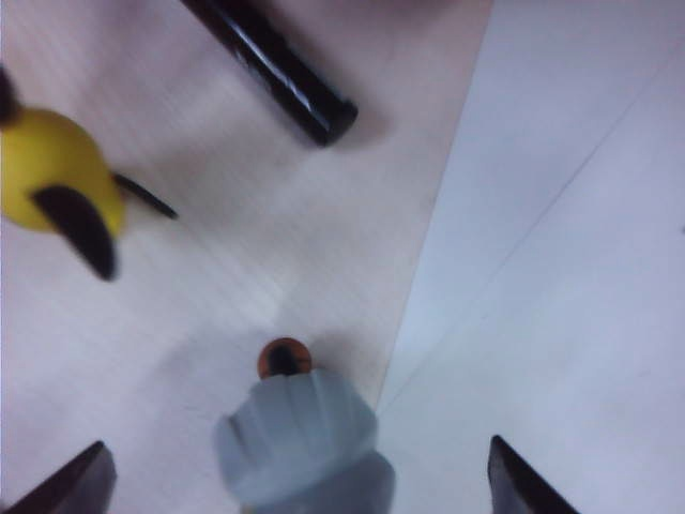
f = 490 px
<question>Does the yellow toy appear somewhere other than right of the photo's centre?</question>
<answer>yes</answer>
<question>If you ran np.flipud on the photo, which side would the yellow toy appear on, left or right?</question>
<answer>left</answer>
